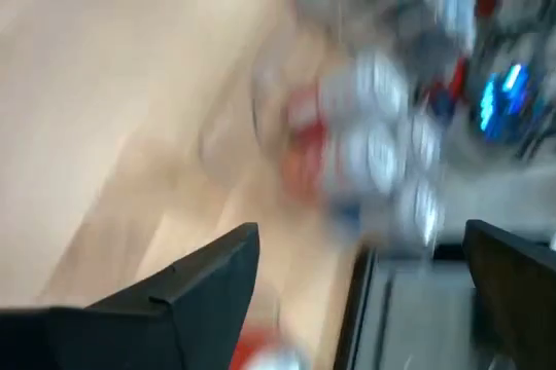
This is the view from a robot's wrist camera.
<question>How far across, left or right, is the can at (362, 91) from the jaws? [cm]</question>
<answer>From here, 2.1 cm to the right.</answer>
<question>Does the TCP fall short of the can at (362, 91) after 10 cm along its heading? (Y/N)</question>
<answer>Y</answer>
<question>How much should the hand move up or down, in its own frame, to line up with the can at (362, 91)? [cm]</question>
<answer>Move 2.9 cm up.</answer>
